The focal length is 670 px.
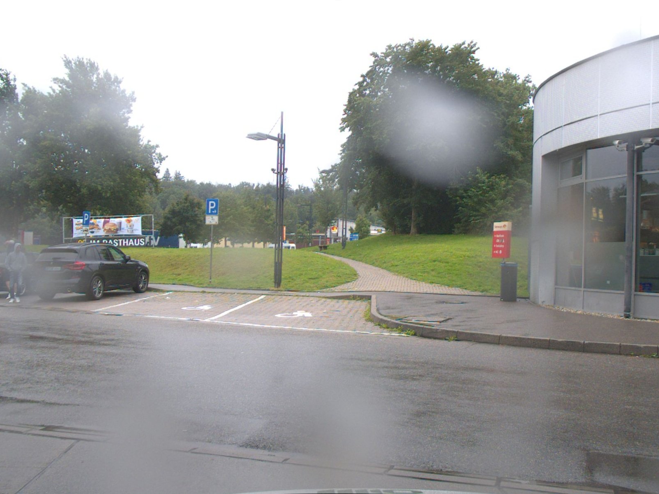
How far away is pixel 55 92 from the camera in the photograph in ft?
162

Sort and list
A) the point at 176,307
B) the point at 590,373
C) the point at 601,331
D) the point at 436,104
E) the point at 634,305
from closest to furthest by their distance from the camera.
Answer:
the point at 590,373 < the point at 601,331 < the point at 634,305 < the point at 176,307 < the point at 436,104

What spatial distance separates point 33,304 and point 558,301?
14361 mm

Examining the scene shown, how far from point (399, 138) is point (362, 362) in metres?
40.9

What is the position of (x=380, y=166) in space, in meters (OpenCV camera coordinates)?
(3.59, -5.40, 46.95)

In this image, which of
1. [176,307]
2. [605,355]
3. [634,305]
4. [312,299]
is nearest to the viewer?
[605,355]

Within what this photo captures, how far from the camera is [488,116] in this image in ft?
138

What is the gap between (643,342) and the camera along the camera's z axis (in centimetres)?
993

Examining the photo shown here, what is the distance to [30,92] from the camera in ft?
160

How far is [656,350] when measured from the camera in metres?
9.61

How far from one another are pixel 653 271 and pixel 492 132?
3182 centimetres

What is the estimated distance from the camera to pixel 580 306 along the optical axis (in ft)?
51.1

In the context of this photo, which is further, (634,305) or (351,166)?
(351,166)

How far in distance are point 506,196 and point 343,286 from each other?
25.1 m

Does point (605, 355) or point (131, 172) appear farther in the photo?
point (131, 172)

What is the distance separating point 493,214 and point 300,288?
21009mm

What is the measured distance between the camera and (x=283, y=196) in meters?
23.3

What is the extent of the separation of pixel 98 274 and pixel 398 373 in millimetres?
14776

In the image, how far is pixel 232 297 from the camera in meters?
20.3

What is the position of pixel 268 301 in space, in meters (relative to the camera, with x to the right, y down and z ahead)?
(-1.72, 1.48, 18.84)

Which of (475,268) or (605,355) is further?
(475,268)

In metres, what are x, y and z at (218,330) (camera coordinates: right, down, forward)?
(-2.15, 1.54, 12.85)

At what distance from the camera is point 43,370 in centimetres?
831
